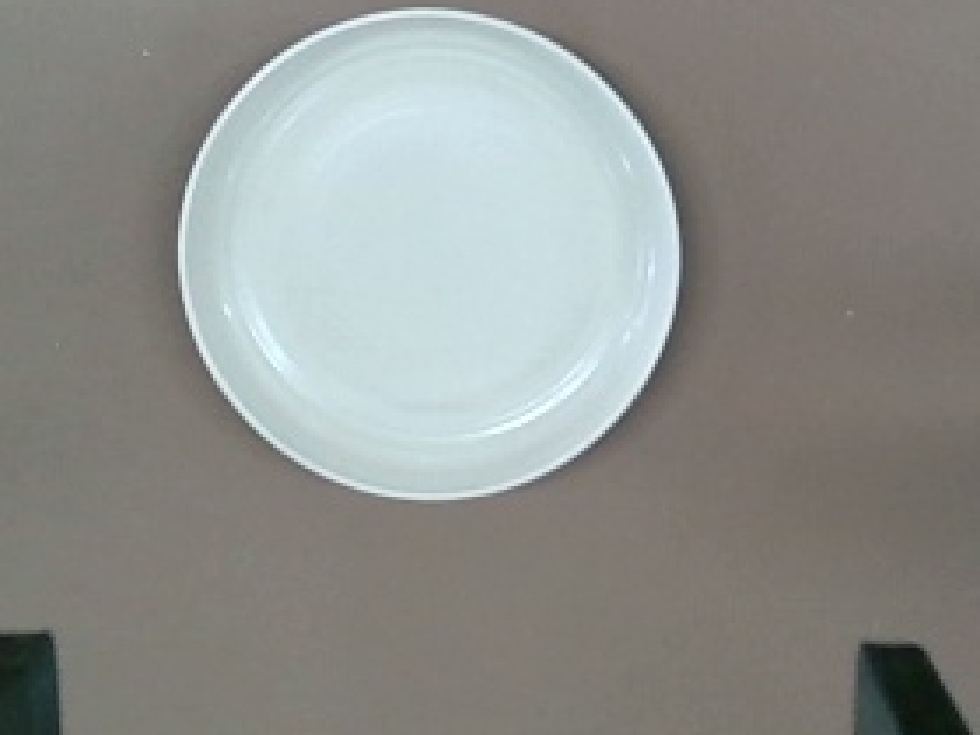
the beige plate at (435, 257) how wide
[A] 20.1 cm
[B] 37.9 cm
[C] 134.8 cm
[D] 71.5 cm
[A]
